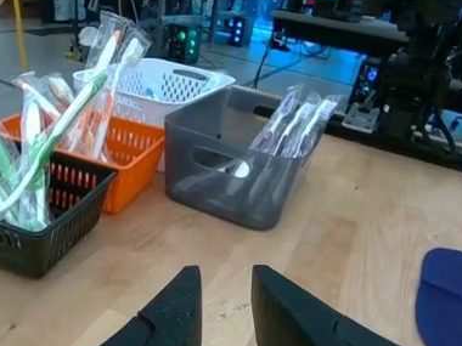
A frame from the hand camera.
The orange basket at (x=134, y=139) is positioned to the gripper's left.
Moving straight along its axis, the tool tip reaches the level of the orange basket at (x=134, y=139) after 0.337 metres.
